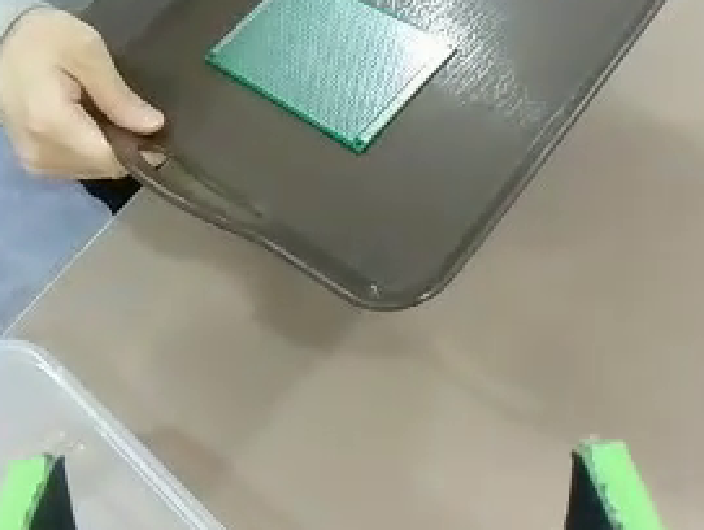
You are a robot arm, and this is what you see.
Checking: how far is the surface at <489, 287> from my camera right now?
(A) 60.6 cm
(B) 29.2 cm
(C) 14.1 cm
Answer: A
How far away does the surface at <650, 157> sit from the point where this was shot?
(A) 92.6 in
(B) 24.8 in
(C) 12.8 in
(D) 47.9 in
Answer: B
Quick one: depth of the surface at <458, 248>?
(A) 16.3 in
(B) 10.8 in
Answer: A
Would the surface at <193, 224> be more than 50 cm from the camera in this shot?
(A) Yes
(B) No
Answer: A
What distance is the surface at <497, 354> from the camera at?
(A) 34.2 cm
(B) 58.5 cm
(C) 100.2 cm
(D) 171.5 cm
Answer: B
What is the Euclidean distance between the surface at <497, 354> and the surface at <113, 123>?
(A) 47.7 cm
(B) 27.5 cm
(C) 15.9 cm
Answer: B
